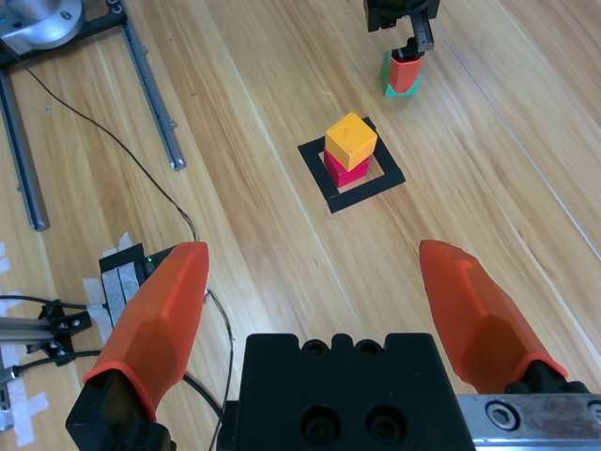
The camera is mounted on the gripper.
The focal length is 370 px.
Exceeds 63 mm in width: the yellow cube?
A. Yes B. No
B
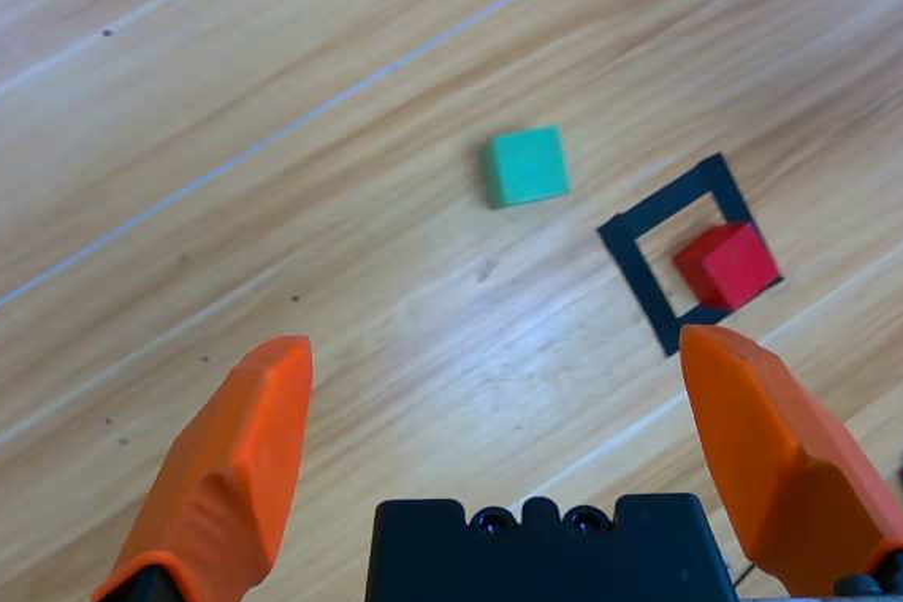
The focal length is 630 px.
Exceeds 100 mm in width: the red cube at (726,263)?
A. Yes B. No
B
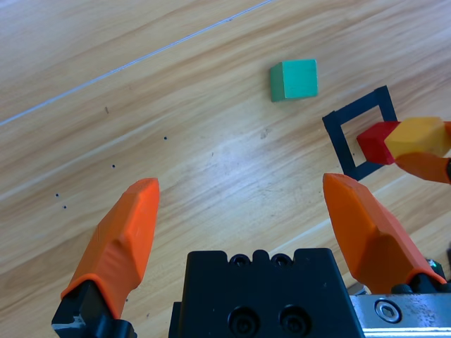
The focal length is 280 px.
Exceeds 92 mm in width: the teal-green cube at (294,77)?
A. Yes B. No
B
